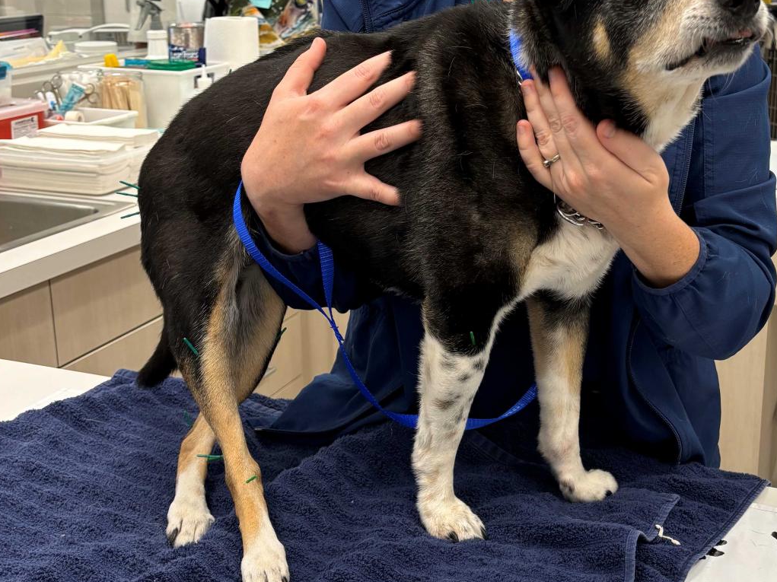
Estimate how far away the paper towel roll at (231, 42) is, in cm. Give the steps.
Edge pixels: (203, 42), (259, 42)
Actual span ≈ 18.8 cm
Apparent span = 259 − 203 = 56 px
Focal length ≈ 970 px
Distance from the camera = focal length × actual span / apparent span = 970 × 18.8 / 56 = 325.6 cm
